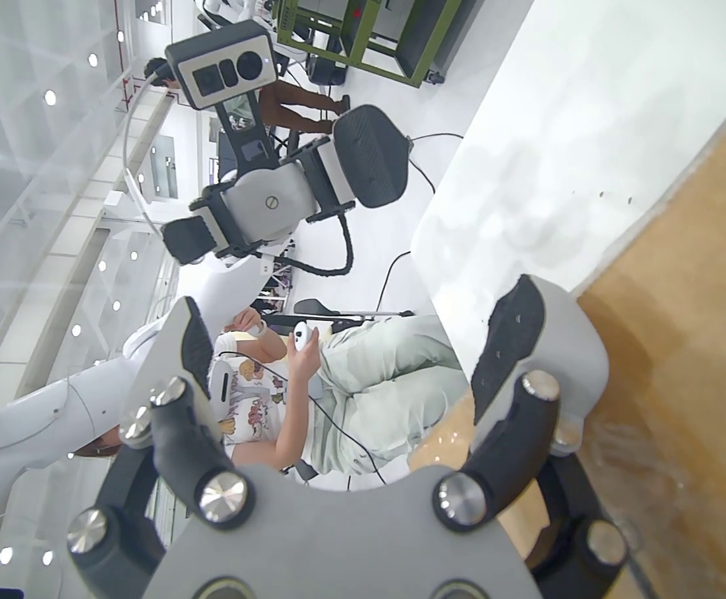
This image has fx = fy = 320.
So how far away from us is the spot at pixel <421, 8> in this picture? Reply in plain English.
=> Somewhere near 1.260 m.
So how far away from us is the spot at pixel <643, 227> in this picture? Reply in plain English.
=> Somewhere near 0.085 m.
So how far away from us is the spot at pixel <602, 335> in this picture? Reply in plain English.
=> Somewhere near 0.098 m.
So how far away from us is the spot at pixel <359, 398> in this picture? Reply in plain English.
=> Somewhere near 0.856 m.
